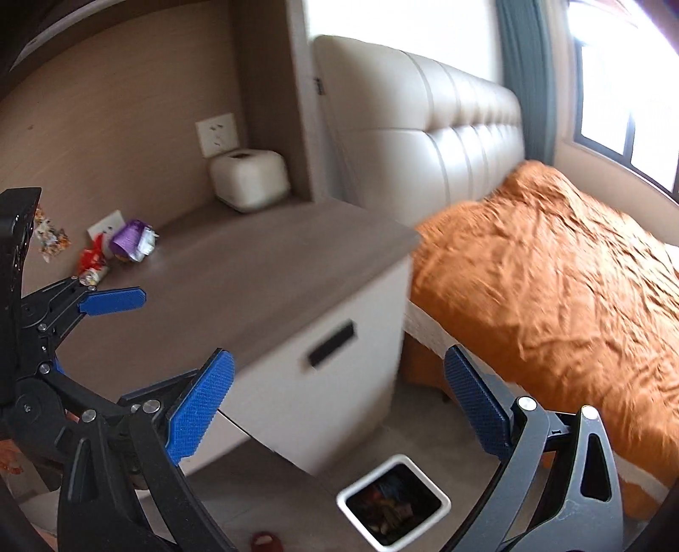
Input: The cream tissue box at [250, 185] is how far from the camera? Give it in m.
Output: 0.41m.
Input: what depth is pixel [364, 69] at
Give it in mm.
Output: 461mm.
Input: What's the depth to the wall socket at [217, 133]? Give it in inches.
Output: 18in.
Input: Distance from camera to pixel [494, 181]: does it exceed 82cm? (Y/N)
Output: Y.
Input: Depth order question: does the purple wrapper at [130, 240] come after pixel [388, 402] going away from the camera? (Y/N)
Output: N.
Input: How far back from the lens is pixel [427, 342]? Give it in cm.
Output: 65cm.
